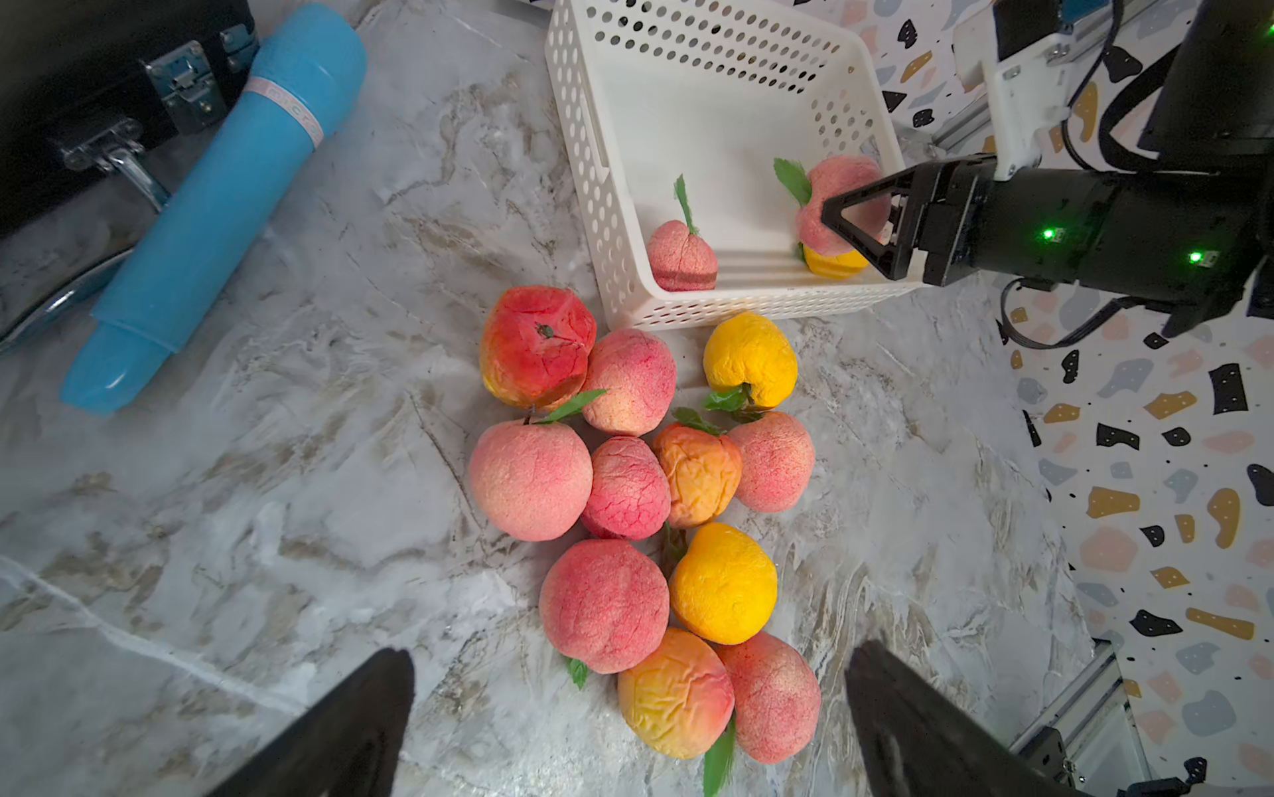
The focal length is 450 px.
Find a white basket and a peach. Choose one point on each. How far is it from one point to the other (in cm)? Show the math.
White basket: pixel (701, 89), depth ≈ 44.2 cm
Peach: pixel (674, 693), depth ≈ 25.2 cm
Offset in the image plane ≈ 44.9 cm
Depth offset = 44.2 - 25.2 = 19.0 cm
Straight-line distance = sqrt(offset in the image plane^2 + depth offset^2) = sqrt(44.9^2 + 19.0^2) = 48.8 cm
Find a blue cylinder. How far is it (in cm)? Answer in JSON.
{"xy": [298, 97], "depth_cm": 24.1}
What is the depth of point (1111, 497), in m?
0.605
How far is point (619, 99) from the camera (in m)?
0.392
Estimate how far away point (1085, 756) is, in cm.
53.5
